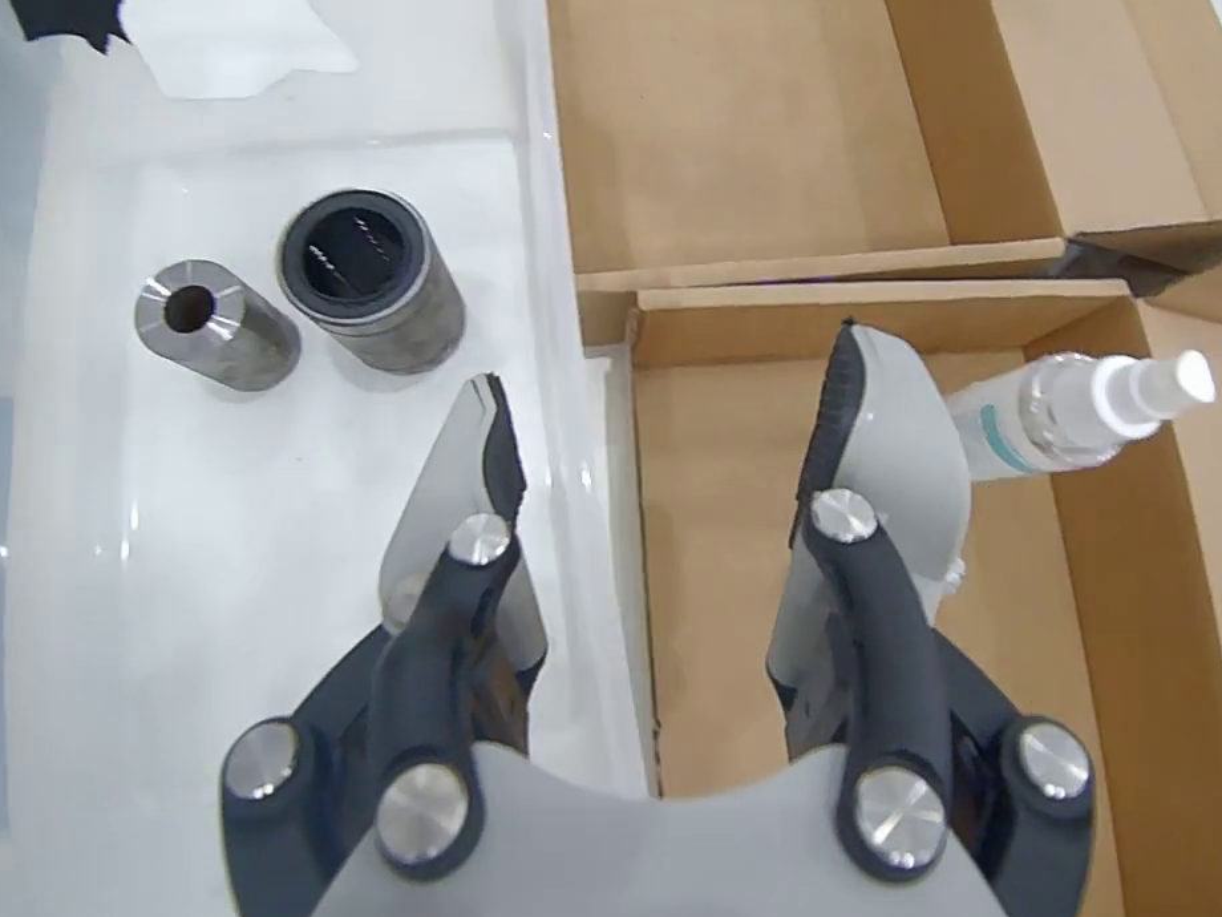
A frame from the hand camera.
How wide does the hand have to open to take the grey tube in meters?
0.037 m
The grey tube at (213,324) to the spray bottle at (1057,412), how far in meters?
0.290 m
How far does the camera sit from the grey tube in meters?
0.219 m
